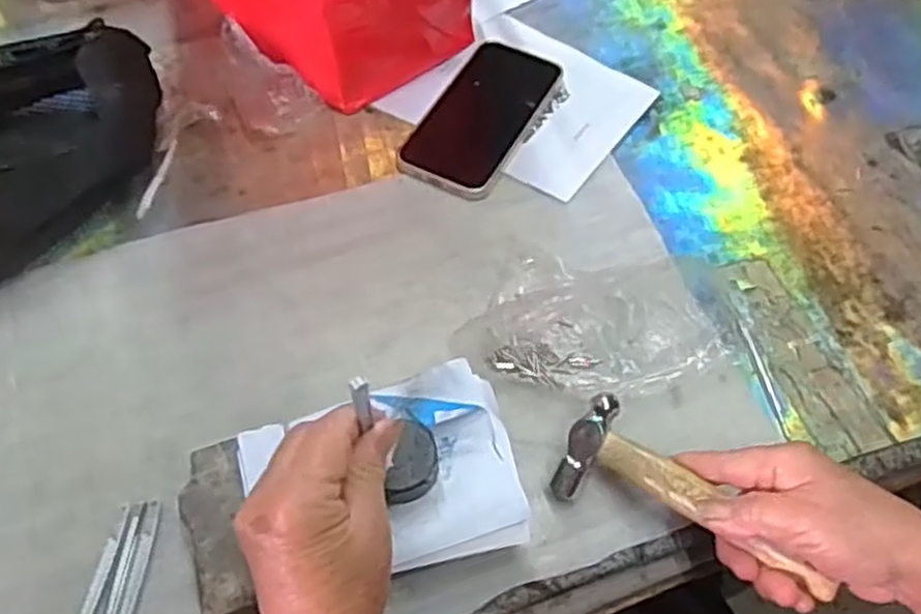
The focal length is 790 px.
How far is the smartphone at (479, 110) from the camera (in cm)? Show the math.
Edges: (531, 53), (433, 185)
Real size parallel to the image plane ≈ 12.5 cm
Apparent size = sqrt((531 - 433)^2 + (185 - 53)^2) = 164 px
Distance from the camera = focal length * real size / apparent size = 790 * 12.5 / 164 = 60.2 cm
